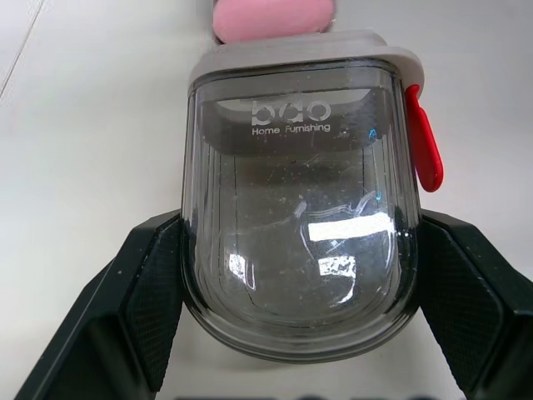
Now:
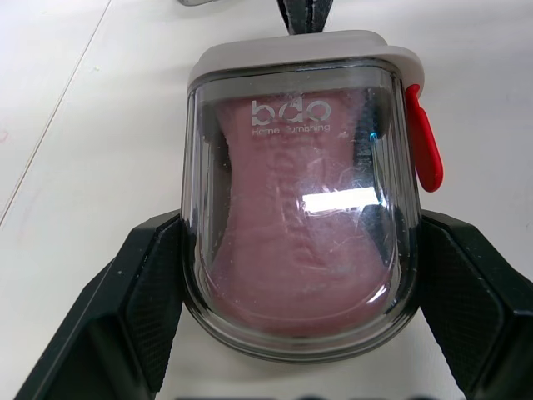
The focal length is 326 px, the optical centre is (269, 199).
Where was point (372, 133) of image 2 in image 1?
moved
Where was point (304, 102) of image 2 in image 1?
moved
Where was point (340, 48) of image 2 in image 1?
moved
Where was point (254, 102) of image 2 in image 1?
moved
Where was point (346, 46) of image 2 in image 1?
moved
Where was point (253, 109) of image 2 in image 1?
moved
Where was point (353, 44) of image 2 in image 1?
moved
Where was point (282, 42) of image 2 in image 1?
moved
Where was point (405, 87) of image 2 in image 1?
on the gripper
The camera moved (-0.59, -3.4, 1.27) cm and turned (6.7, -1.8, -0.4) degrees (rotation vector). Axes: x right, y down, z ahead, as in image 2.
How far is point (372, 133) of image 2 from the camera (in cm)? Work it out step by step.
In image 1: it moved, so can't triangulate
Depth by eye: about 8.5 cm
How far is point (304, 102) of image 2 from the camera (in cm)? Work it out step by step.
In image 1: it moved, so can't triangulate
Depth by eye: about 8.6 cm
